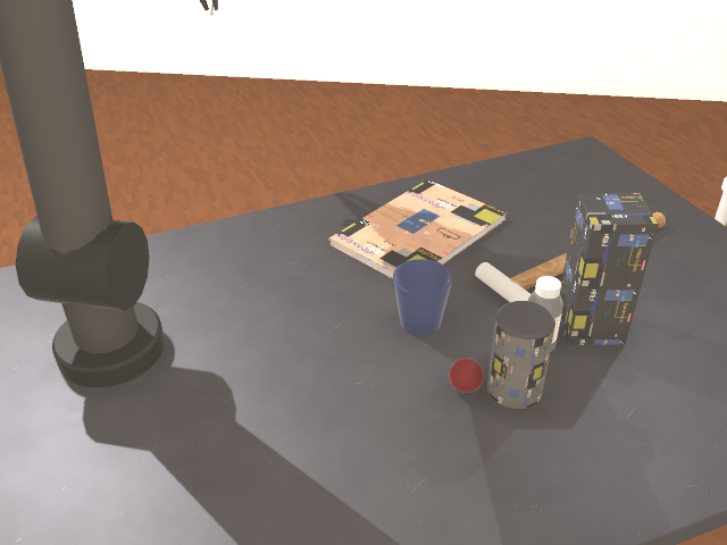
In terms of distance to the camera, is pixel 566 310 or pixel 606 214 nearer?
pixel 606 214

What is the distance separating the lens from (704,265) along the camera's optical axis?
1119 millimetres

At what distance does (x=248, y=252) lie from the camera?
1.162 meters

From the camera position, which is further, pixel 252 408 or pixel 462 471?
pixel 252 408

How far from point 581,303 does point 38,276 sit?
66.8cm

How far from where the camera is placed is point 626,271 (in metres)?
0.908

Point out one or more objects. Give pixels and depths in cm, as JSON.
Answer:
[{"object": "book", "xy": [418, 228], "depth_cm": 118.4}, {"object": "cup", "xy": [422, 307], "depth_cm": 95.8}, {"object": "box", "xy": [604, 267], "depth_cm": 90.4}, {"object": "can", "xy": [520, 353], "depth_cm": 83.4}]

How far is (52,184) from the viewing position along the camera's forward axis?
2.597 ft

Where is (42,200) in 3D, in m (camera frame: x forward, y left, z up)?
(0.806, 0.362, 0.081)

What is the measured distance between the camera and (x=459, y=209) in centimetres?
122.8

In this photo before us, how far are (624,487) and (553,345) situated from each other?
0.714 feet

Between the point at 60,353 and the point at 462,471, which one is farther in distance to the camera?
the point at 60,353

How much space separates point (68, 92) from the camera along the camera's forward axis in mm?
755

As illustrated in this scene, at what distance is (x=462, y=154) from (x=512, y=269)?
1.819 metres

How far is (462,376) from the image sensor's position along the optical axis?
0.889m

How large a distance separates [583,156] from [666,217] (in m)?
0.230

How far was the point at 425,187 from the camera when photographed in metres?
1.286

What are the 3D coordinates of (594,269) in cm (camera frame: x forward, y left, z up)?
(90.7, -28.1, 0.3)
